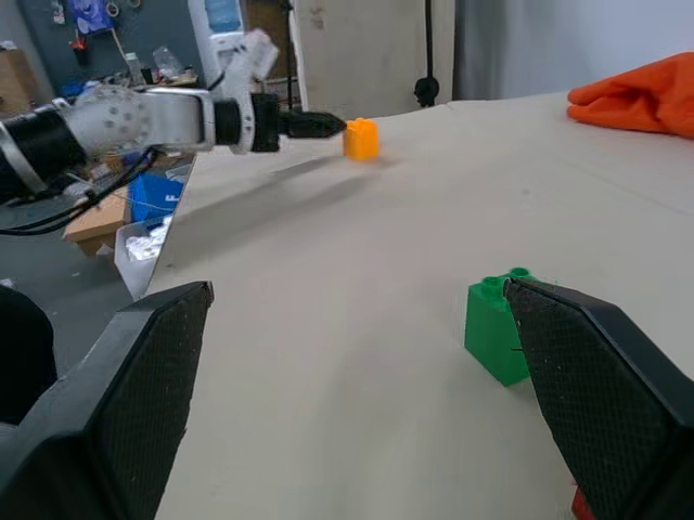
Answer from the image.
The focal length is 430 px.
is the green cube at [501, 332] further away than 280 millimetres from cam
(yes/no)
No.

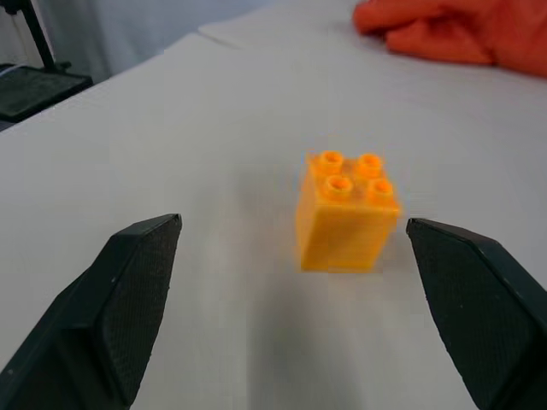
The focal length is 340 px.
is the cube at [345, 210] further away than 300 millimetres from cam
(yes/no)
No.

